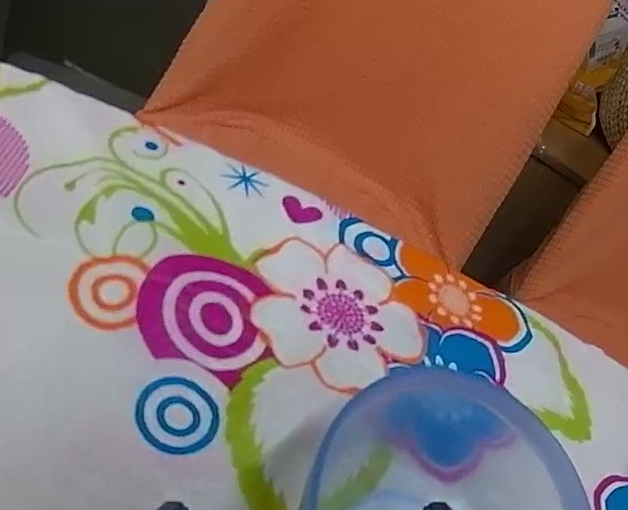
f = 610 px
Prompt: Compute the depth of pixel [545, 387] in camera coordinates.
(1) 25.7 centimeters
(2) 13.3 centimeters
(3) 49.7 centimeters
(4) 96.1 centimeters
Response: 1

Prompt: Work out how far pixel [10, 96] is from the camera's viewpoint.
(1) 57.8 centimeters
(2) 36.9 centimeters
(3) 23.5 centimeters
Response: 3

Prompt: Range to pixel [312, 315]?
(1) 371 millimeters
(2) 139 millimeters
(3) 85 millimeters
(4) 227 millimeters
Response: 4

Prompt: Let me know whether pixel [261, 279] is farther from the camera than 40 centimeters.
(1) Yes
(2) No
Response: 2

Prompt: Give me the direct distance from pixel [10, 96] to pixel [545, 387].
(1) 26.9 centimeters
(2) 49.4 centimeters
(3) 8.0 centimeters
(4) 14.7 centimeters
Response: 1

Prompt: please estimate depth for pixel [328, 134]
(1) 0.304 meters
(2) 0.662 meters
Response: 2

